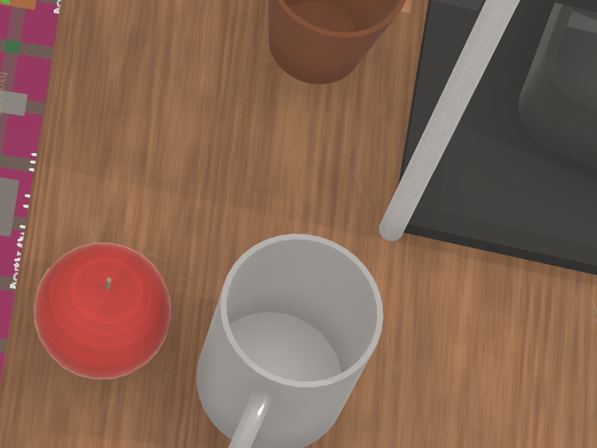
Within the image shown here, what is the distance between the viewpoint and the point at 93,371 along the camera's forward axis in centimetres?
111.1

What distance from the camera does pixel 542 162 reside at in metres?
1.230

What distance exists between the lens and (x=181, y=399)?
1.152 meters

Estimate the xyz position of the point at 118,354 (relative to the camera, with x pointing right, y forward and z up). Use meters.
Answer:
(-0.092, 1.103, -0.066)

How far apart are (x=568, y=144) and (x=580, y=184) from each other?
25 mm

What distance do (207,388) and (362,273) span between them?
109 millimetres

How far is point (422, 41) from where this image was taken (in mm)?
1258

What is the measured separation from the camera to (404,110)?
124.3cm

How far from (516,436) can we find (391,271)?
0.374ft

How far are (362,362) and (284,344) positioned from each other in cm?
11.2

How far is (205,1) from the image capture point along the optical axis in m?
1.251

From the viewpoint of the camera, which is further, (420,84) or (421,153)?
(420,84)

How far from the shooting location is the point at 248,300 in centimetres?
115.0

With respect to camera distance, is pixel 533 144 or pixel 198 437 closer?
pixel 198 437

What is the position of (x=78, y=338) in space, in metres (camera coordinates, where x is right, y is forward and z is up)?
(-0.111, 1.098, -0.058)

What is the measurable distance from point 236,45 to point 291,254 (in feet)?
0.610

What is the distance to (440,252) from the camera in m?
1.210

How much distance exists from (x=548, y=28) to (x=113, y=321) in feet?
1.040

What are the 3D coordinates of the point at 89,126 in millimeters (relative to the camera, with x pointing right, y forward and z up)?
(-116, 1208, 54)

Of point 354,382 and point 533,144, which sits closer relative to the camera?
point 354,382

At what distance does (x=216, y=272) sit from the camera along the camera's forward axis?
1.184 meters
